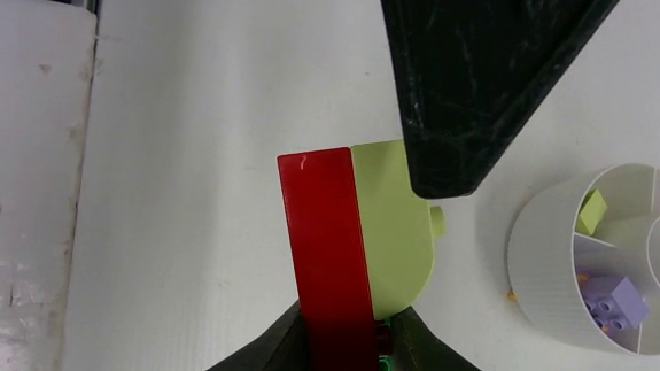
Operator: Next: the red brick at <327, 258> or the light purple brick at <614, 303>, which is closer to the camera?
Robot: red brick
Operator: What's the grasp width for the light purple brick at <614, 303>, in cm? Digits only.
Robot: 3.4
Operator: Which is at less depth: the pale yellow-green brick at <396, 229> or the white dish at <551, 269>?
Robot: pale yellow-green brick
Operator: Distance between the white dish at <551, 269> and the pale yellow-green brick at <396, 229> please
[cm] Digits only.
Robot: 24.7
